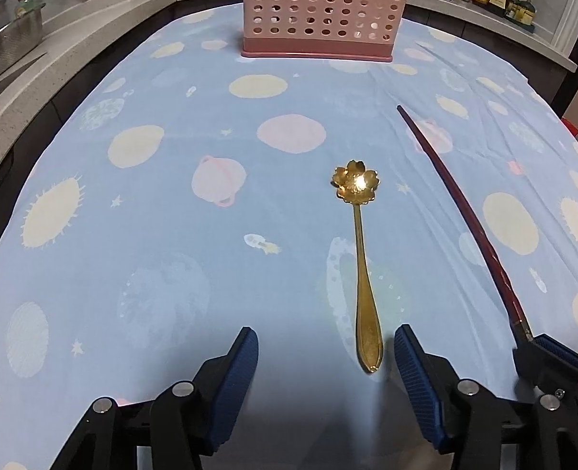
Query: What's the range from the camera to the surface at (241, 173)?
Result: Approximately 0.179 m.
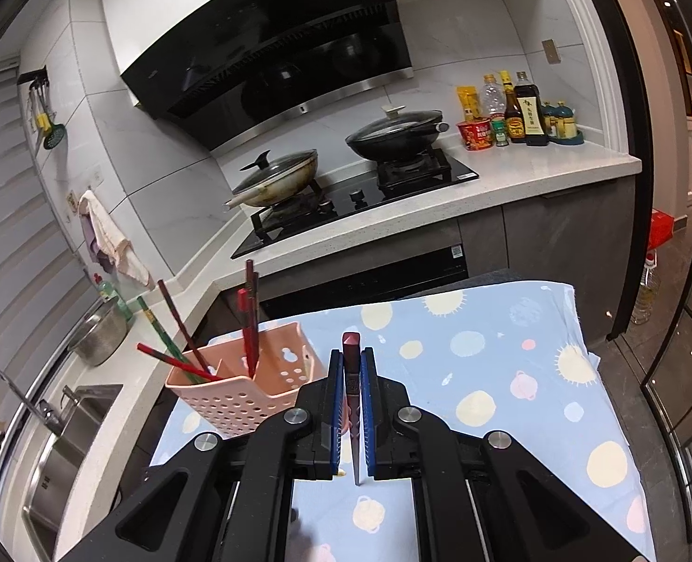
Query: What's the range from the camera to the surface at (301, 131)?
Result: Approximately 1.074 m.
